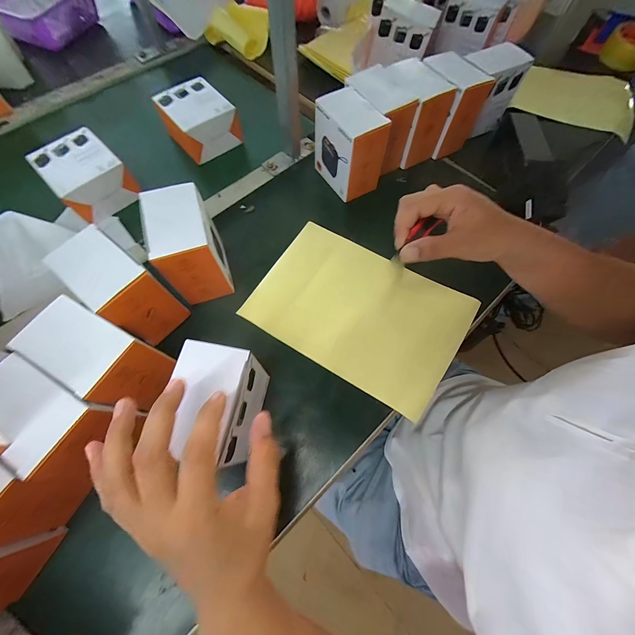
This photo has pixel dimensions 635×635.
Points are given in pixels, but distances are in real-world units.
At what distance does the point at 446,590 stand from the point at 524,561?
24.7 cm

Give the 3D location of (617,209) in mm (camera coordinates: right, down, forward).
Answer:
(618, -224, 589)

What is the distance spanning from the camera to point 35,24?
0.573 metres

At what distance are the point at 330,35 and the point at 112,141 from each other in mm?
531

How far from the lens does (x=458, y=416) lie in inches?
15.09

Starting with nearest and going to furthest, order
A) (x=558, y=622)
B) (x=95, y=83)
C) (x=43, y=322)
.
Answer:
(x=558, y=622), (x=43, y=322), (x=95, y=83)

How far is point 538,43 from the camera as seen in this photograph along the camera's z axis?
801 mm

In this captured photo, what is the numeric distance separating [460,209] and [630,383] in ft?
0.644

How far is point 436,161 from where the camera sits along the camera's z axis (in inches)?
20.15

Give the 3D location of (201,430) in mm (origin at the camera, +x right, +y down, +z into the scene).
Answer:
(-74, 73, 184)

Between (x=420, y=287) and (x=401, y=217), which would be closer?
(x=401, y=217)

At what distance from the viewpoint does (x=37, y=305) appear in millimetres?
402

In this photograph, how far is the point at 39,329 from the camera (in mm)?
271

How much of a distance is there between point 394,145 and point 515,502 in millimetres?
483

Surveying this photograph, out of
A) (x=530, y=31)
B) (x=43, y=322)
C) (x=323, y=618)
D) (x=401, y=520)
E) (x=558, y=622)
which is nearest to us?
(x=558, y=622)

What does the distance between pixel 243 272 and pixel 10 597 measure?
0.506 meters

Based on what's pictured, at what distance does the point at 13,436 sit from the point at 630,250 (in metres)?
1.027

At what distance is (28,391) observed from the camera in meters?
0.249

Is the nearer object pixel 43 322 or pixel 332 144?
pixel 43 322

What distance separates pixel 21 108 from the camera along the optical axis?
541mm

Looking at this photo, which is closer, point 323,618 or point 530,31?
point 530,31

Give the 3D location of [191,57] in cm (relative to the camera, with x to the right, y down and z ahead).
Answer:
(-29.6, -60.9, 67.0)

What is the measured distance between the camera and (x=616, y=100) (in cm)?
64.1
